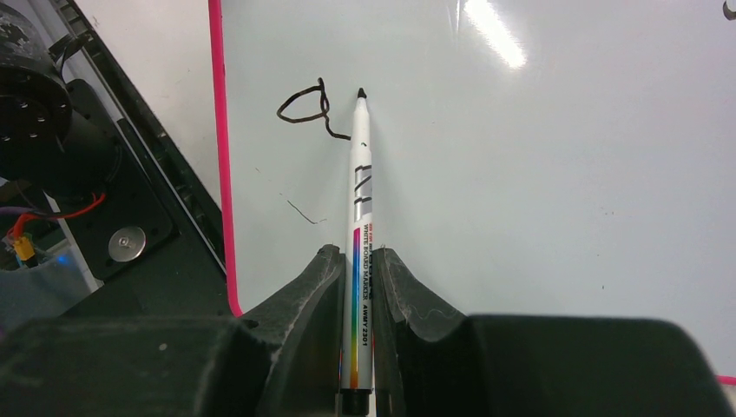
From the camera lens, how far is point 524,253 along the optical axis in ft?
0.663

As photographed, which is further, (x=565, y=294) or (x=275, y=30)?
(x=565, y=294)

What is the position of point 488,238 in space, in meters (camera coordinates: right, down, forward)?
(0.065, 0.016, 0.200)

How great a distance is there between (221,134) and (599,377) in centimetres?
19.0

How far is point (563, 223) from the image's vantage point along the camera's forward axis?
19.5 centimetres

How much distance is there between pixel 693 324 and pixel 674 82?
0.140m

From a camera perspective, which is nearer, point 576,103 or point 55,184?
point 576,103

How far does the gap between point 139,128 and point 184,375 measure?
38.1 centimetres

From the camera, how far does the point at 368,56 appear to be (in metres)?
0.171

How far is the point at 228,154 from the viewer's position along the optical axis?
192 mm

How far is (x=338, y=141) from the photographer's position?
7.32 inches

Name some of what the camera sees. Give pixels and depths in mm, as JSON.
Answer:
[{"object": "white marker", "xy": [361, 218], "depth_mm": 143}, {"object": "lone looped letter", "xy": [303, 104], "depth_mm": 180}]

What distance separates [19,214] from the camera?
1.036 feet

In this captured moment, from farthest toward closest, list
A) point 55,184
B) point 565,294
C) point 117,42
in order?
point 117,42
point 55,184
point 565,294

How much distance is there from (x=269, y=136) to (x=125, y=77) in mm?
275

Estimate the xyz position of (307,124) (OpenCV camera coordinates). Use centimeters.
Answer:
(-2.8, -4.1, 18.4)

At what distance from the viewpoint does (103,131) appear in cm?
32.0

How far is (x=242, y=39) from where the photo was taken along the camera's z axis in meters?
0.171
